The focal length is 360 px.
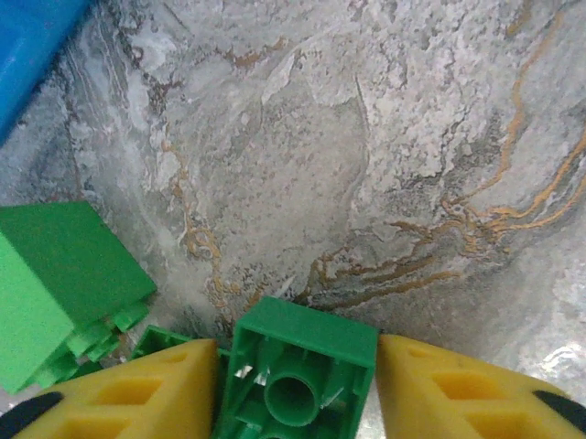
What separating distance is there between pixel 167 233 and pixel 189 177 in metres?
0.019

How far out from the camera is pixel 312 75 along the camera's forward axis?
0.094 m

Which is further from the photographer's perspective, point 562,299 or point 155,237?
point 155,237

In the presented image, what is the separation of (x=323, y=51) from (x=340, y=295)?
65 millimetres

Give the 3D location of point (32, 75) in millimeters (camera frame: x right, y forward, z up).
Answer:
(-69, 93, 38)

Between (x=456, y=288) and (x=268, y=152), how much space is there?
61 mm

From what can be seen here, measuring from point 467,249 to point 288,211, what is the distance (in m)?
0.047

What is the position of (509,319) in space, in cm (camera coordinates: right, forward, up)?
(5.3, 8.8, -2.5)

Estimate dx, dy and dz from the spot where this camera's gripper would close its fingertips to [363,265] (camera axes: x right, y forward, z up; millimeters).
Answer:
(18, 2, 23)

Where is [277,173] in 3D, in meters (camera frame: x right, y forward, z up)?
(-0.005, 0.099, 0.013)

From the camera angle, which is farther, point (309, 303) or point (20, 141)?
point (20, 141)

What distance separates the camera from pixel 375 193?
0.093 meters

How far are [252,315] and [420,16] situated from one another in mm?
82

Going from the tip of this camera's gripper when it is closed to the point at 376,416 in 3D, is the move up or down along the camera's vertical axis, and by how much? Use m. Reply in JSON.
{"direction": "down", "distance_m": 0.020}

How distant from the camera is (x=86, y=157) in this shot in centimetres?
11.5

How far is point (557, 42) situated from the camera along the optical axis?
0.079m

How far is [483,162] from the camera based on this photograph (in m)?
0.085

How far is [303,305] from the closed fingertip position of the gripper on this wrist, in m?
0.013

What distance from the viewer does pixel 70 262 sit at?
95mm

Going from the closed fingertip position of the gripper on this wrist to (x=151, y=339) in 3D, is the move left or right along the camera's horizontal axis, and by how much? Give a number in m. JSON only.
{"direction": "left", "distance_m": 0.044}

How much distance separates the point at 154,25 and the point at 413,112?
78 millimetres

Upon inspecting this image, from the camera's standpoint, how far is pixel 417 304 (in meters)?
0.093

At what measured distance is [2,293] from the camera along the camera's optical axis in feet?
0.288

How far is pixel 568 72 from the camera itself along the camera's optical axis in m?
0.079

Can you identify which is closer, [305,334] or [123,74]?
[305,334]
